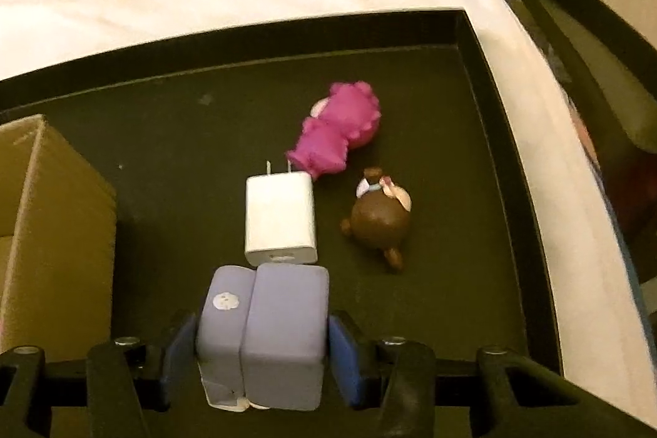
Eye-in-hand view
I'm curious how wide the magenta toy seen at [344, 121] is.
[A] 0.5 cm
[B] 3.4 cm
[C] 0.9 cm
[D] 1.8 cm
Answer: B
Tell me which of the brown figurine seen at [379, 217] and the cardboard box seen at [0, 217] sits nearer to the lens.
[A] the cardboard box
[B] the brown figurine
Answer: B
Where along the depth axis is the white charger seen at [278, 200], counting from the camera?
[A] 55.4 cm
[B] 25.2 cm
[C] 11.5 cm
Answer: B
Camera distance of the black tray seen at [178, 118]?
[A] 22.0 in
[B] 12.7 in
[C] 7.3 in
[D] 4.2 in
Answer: B
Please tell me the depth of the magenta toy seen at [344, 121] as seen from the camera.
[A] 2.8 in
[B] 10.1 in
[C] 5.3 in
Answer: B
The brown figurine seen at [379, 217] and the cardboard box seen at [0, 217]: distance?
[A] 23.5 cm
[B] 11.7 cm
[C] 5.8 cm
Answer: A
